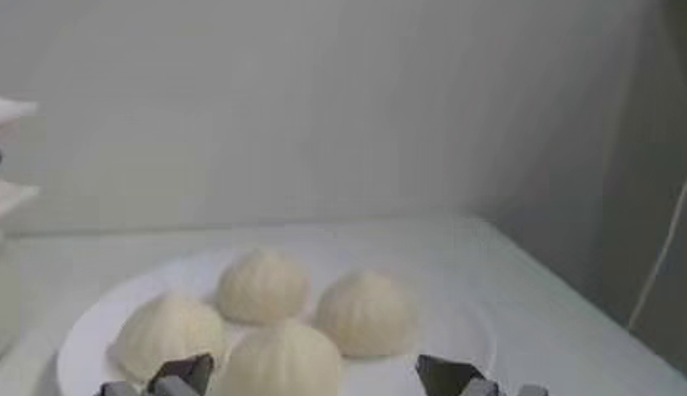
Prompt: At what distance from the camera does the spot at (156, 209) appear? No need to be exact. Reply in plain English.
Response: Looks like 67 centimeters.

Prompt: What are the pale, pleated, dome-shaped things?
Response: Steamed buns

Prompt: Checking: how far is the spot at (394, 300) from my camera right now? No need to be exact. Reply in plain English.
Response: About 41 centimeters from the camera.

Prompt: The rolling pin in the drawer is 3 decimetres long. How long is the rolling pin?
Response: The rolling pin is 3 decimetres long.

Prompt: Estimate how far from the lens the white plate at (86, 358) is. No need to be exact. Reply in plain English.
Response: The depth is 37 centimeters.

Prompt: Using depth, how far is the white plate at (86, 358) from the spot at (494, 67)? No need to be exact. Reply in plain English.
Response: ~56 centimeters

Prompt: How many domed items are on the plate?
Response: Four

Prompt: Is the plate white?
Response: Yes, the plate is white.

